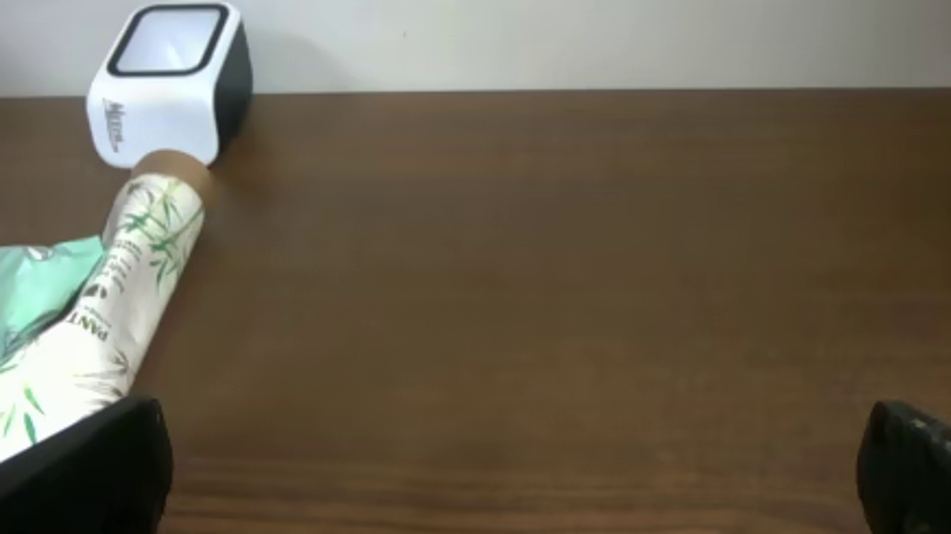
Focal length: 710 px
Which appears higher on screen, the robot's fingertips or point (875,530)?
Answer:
In the 2D image, the robot's fingertips appear higher than point (875,530).
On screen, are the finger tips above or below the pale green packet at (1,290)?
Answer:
In the photo, the finger tips are below the pale green packet at (1,290).
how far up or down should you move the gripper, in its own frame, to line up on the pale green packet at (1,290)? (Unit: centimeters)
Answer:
It's 11.8 cm down.
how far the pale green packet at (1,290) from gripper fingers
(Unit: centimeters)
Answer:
Estimated at 34.2 cm.
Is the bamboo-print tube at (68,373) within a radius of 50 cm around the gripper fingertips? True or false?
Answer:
true
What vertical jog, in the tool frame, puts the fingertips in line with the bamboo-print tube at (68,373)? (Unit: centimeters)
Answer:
Shift 12.3 cm down.
